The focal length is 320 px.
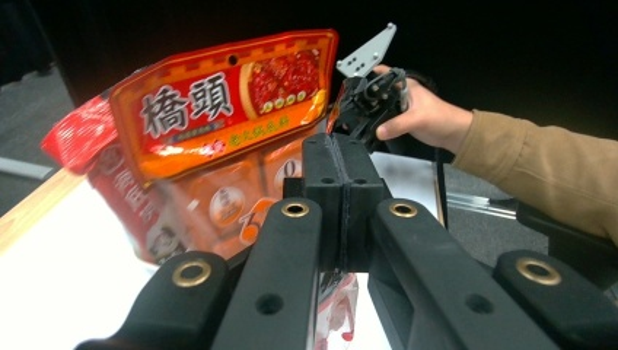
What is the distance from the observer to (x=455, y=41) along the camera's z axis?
0.832m

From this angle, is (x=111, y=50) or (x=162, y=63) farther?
(x=111, y=50)

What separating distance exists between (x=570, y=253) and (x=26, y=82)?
108.52 inches

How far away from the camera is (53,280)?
0.344 m

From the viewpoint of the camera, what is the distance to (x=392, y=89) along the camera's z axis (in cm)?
37.6

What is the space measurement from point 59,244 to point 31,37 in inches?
93.04

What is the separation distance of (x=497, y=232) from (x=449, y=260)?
151.5 centimetres

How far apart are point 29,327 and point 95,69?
125.9 cm

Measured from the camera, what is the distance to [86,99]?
127.9 cm

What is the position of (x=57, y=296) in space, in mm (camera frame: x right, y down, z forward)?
(-264, 128, 330)

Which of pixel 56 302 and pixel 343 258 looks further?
pixel 56 302

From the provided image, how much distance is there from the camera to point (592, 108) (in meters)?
0.804

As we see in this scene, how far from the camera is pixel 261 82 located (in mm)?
257

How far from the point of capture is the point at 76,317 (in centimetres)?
31.6

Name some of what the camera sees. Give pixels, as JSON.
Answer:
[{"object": "packet", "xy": [335, 312]}]

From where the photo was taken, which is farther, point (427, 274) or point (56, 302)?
point (56, 302)

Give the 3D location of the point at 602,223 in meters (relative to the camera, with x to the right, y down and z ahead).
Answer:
(0.361, 0.060, 0.386)

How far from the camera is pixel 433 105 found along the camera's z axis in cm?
39.5
